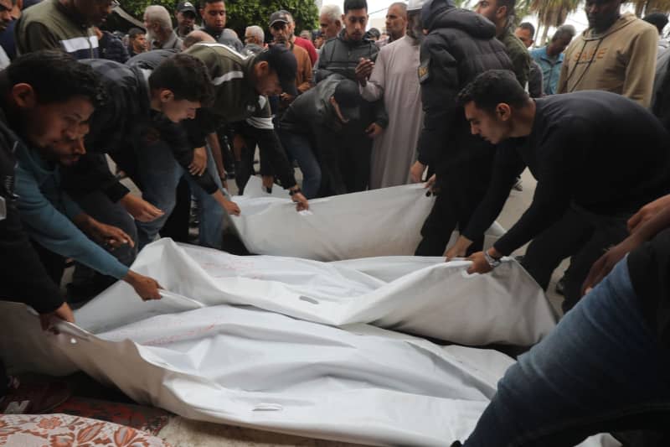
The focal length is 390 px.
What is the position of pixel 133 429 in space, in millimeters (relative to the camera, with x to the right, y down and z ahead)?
(-488, 499, 938)

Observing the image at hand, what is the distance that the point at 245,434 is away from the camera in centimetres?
105

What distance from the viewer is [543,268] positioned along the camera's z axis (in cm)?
187

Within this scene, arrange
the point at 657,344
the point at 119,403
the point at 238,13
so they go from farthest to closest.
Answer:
1. the point at 238,13
2. the point at 119,403
3. the point at 657,344

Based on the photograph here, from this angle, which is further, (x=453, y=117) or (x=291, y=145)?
(x=291, y=145)

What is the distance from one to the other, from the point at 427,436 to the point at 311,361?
0.39 m

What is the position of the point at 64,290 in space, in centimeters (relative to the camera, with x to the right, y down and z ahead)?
(-133, 33, 190)

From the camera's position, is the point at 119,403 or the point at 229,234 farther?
the point at 229,234

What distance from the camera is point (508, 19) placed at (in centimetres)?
202

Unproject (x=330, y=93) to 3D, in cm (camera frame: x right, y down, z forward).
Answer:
(-3, -79, 237)

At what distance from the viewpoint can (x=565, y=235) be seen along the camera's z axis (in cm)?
175

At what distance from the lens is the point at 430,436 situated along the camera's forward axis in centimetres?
100

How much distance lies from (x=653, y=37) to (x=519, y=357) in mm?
2120

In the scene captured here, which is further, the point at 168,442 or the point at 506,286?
the point at 506,286

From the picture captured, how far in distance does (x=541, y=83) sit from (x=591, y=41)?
1.00m

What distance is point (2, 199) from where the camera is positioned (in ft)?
2.83

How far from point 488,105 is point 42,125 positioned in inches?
52.9

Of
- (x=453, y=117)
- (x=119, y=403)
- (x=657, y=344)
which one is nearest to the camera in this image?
(x=657, y=344)

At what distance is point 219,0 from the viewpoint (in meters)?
2.93

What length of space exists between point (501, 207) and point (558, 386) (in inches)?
46.9

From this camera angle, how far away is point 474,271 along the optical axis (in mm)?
1505

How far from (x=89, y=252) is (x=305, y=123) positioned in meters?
1.64

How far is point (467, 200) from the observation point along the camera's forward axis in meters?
1.97
